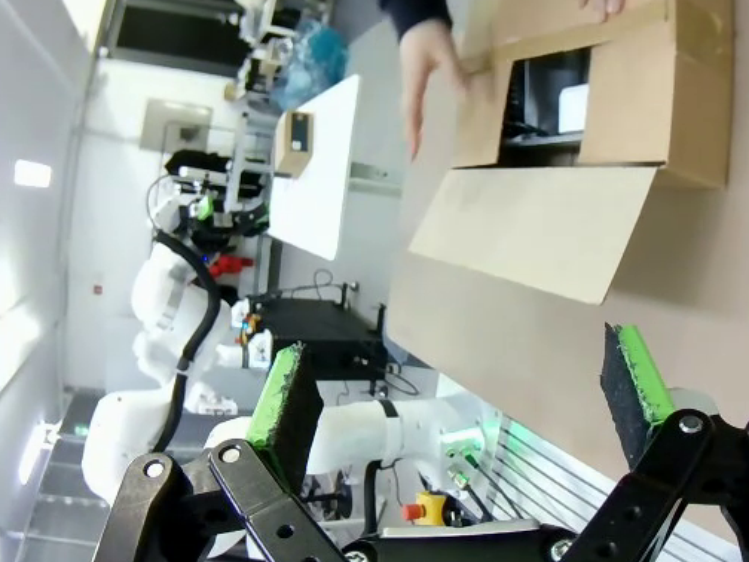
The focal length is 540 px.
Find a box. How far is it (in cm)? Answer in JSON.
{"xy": [294, 127], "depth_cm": 197.7}
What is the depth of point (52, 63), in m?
3.296
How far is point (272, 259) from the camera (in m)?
4.904
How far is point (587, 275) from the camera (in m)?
0.413
